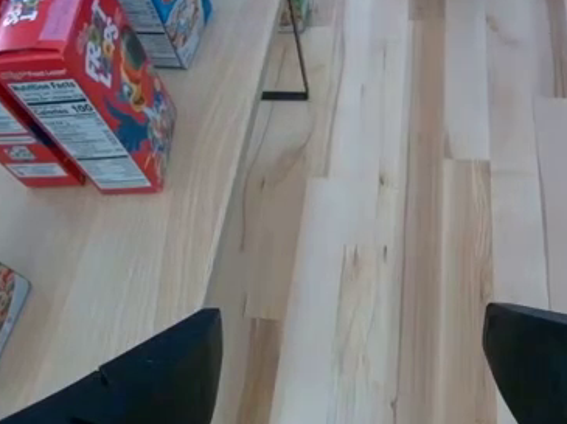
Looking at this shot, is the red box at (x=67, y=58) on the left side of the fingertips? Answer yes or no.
yes
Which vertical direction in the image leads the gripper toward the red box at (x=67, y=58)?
up
